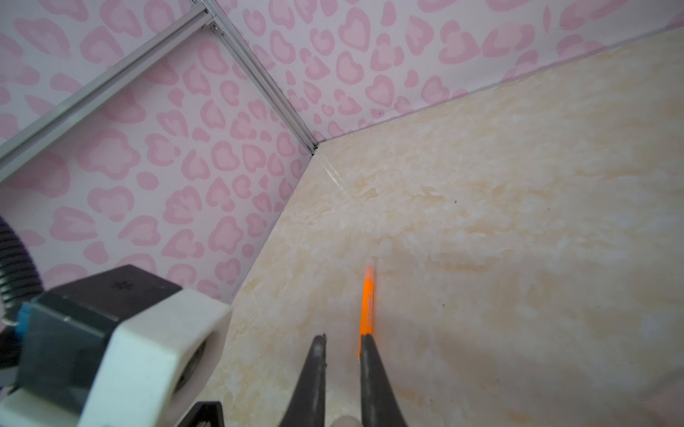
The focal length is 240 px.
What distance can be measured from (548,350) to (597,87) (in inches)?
13.54

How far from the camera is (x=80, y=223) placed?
0.42 meters

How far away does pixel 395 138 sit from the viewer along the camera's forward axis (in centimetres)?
53.0

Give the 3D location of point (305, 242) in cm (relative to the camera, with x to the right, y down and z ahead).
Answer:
(-7.2, 5.4, 49.7)

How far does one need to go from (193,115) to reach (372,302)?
555 millimetres

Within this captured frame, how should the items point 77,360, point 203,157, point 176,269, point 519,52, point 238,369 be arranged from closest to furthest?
point 77,360 < point 238,369 < point 519,52 < point 176,269 < point 203,157

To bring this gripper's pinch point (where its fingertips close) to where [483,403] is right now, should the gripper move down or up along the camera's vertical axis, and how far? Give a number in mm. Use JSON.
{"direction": "down", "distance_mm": 108}

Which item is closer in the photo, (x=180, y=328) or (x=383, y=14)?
(x=180, y=328)

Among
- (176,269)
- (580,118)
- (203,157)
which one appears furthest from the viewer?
(203,157)

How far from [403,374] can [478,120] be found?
394 millimetres

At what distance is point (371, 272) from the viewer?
1.157 feet

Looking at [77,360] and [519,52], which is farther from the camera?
[519,52]

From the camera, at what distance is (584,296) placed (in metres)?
0.22

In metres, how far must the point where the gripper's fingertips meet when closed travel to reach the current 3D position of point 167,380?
0.06

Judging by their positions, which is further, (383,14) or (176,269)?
(176,269)

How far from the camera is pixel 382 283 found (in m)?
0.34

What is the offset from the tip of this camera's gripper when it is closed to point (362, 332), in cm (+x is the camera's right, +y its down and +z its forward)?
(2.9, 9.0, 20.8)

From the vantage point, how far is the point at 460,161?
0.39 m

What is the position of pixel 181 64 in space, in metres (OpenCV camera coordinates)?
(-0.358, -0.317, 0.537)

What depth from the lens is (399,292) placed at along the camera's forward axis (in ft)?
1.04

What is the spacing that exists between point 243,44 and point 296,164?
1.057 ft

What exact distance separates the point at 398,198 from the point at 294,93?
464 mm

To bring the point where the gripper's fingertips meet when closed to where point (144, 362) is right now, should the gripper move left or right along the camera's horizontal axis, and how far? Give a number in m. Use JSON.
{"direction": "left", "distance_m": 0.052}

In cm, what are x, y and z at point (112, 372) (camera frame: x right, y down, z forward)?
(-6.0, 3.9, 6.3)

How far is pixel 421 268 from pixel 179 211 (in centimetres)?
51.6

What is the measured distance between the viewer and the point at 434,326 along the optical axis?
27.1cm

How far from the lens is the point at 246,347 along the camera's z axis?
1.370 feet
